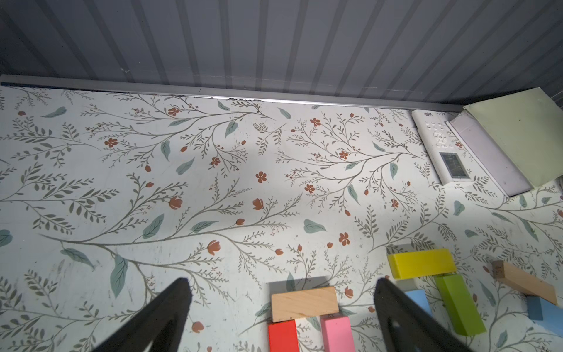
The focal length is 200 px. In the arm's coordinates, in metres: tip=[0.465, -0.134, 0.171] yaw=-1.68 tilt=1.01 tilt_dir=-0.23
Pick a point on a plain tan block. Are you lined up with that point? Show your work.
Plain tan block: pixel (296, 304)
Spot straight below the gripper: (256, 293)
Error right in the image: about 0.042 m
Error up in the image: about -0.010 m
Image right, in the arm's axes = (cos(yaw), sin(yaw)) = (cos(-1.68), sin(-1.68)) = (-0.109, -0.994)
Image up, in the arm's axes = (-sin(yaw), cos(yaw)) = (0.994, -0.109)
Move = error right * image right + error up * image up = 0.042 * (-0.109, -0.994) + (-0.010) * (0.994, -0.109) = (-0.015, -0.041) m
Target = tip + move = (0.465, -0.134) + (-0.015, -0.041) = (0.450, -0.175) m
Length of the move = sqrt((-0.015)^2 + (-0.041)^2) = 0.044 m
Lined up (within 0.02 m)? 0.044 >= 0.02, so no
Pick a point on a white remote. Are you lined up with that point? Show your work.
White remote: pixel (438, 138)
Spot straight below the gripper: (256, 293)
Error right in the image: about 0.324 m
Error up in the image: about 0.237 m
Image right, in the arm's axes = (cos(yaw), sin(yaw)) = (cos(-1.68), sin(-1.68)) = (-0.109, -0.994)
Image up, in the arm's axes = (-sin(yaw), cos(yaw)) = (0.994, -0.109)
Move = error right * image right + error up * image up = 0.324 * (-0.109, -0.994) + 0.237 * (0.994, -0.109) = (0.200, -0.348) m
Target = tip + move = (0.465, -0.134) + (0.200, -0.348) = (0.665, -0.482) m
Length of the move = sqrt(0.200^2 + (-0.348)^2) = 0.401 m
Lined up (within 0.02 m)? 0.401 >= 0.02, so no
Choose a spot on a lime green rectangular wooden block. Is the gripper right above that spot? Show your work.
Lime green rectangular wooden block: pixel (464, 316)
Spot straight below the gripper: (256, 293)
Error right in the image: about 0.254 m
Error up in the image: about -0.023 m
Image right, in the arm's axes = (cos(yaw), sin(yaw)) = (cos(-1.68), sin(-1.68)) = (-0.109, -0.994)
Image up, in the arm's axes = (-sin(yaw), cos(yaw)) = (0.994, -0.109)
Move = error right * image right + error up * image up = 0.254 * (-0.109, -0.994) + (-0.023) * (0.994, -0.109) = (-0.051, -0.250) m
Target = tip + move = (0.465, -0.134) + (-0.051, -0.250) = (0.414, -0.384) m
Length of the move = sqrt((-0.051)^2 + (-0.250)^2) = 0.255 m
Lined up (within 0.02 m)? 0.255 >= 0.02, so no
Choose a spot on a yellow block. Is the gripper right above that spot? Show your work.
Yellow block: pixel (413, 264)
Spot straight below the gripper: (256, 293)
Error right in the image: about 0.203 m
Error up in the image: about 0.030 m
Image right, in the arm's axes = (cos(yaw), sin(yaw)) = (cos(-1.68), sin(-1.68)) = (-0.109, -0.994)
Image up, in the arm's axes = (-sin(yaw), cos(yaw)) = (0.994, -0.109)
Move = error right * image right + error up * image up = 0.203 * (-0.109, -0.994) + 0.030 * (0.994, -0.109) = (0.008, -0.205) m
Target = tip + move = (0.465, -0.134) + (0.008, -0.205) = (0.473, -0.339) m
Length of the move = sqrt(0.008^2 + (-0.205)^2) = 0.205 m
Lined up (within 0.02 m)? 0.205 >= 0.02, so no
